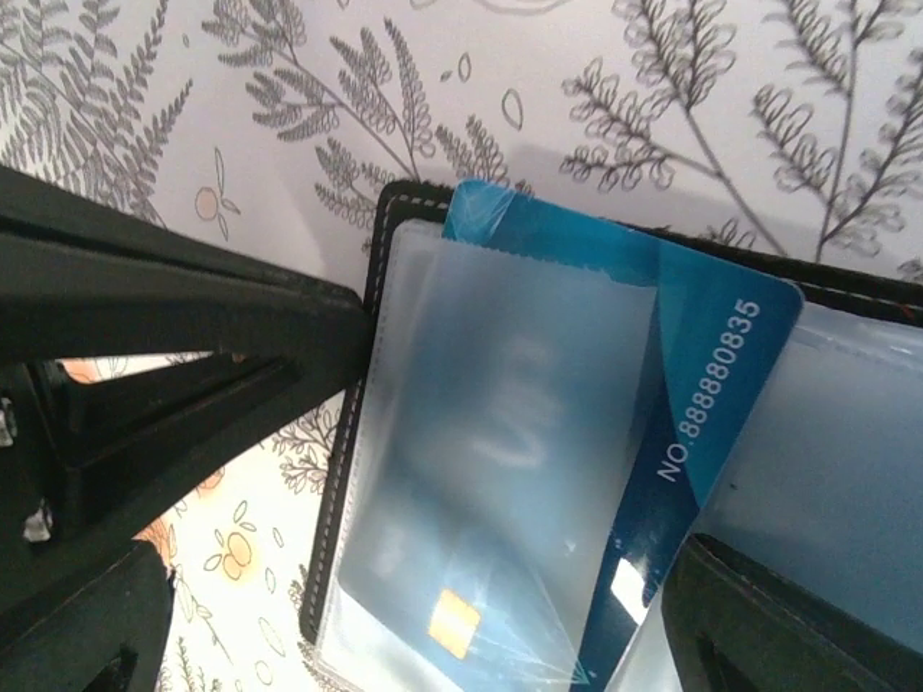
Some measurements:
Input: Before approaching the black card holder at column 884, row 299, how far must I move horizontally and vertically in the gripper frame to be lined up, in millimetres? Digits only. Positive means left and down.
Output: (-63, -42)
